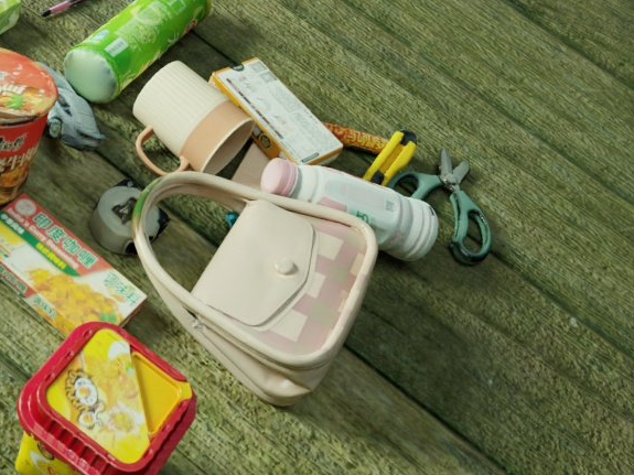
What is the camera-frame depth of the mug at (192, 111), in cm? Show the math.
Edge pixels: (139, 93), (227, 164)
Actual span across the line of sight ≈ 12.1 cm
Span in the image = √((227 − 139)² + (164 − 93)²) = 113 px
Focal length ≈ 1010 px
Distance from the camera = focal length × actual span / span in the image = 1010 × 12.1 / 113 = 108.2 cm
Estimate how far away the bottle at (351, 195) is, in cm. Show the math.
Edge pixels: (268, 162), (434, 244)
Actual span across the line of sight ≈ 19.3 cm
Span in the image = √((434 − 268)² + (244 − 162)²) = 185 px
Distance from the camera = focal length × actual span / span in the image = 1010 × 19.3 / 185 = 105.4 cm
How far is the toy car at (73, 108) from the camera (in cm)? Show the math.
Edge pixels: (44, 64), (81, 150)
Actual span across the line of sight ≈ 9.8 cm
Span in the image = √((81 − 44)² + (150 − 64)²) = 94 px
Distance from the camera = focal length × actual span / span in the image = 1010 × 9.8 / 94 = 105.3 cm
